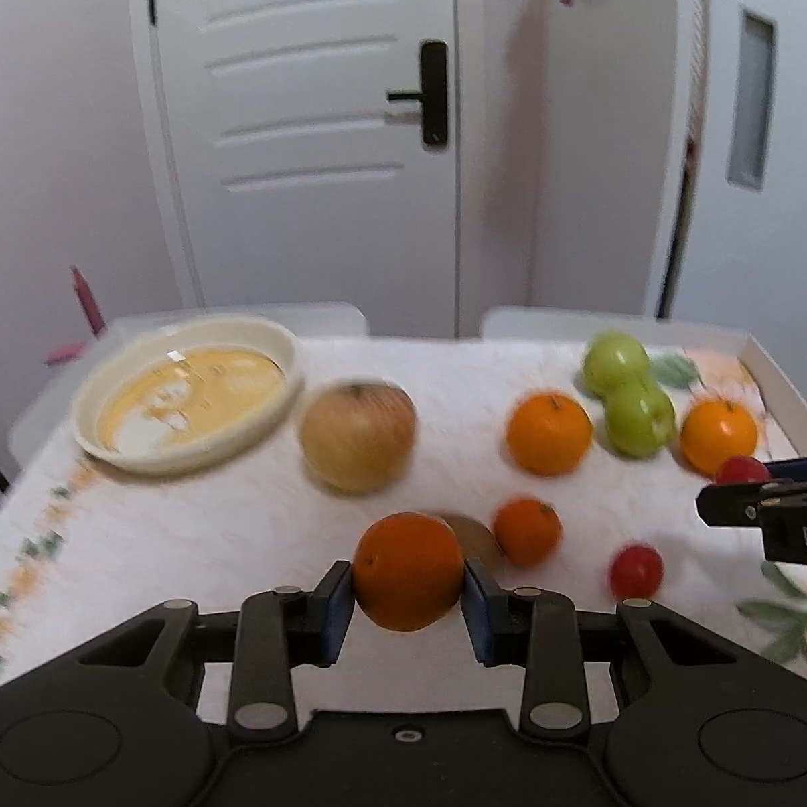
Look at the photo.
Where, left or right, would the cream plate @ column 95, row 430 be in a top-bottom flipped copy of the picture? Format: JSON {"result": "left"}
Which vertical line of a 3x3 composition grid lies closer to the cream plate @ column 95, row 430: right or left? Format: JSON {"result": "left"}
